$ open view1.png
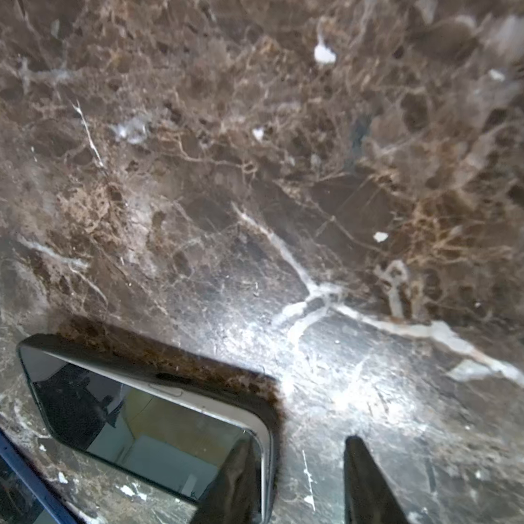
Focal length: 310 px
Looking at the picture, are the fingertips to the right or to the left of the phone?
Right.
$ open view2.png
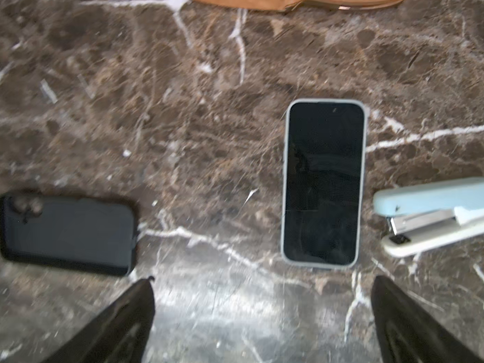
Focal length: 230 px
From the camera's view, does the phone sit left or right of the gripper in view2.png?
Right.
